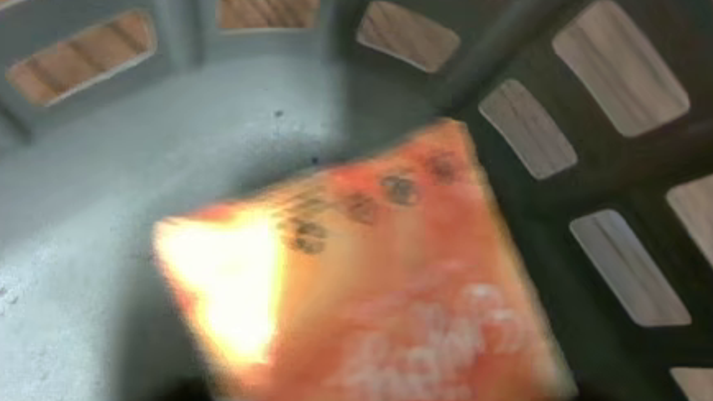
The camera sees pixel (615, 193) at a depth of 10 cm.
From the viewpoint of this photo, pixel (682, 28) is 7 cm away.
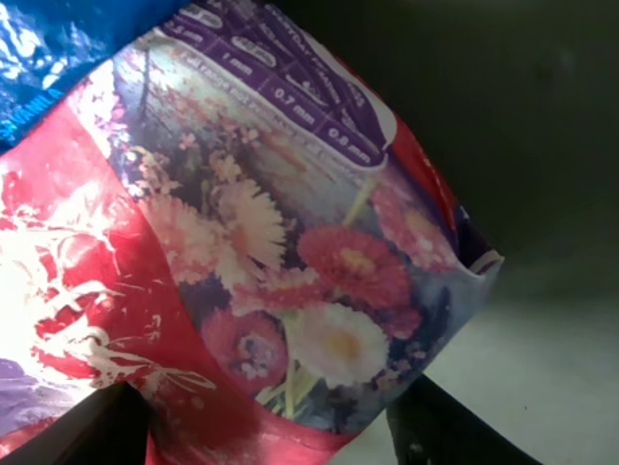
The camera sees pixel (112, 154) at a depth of 6 cm.
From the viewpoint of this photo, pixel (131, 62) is 6 cm away.
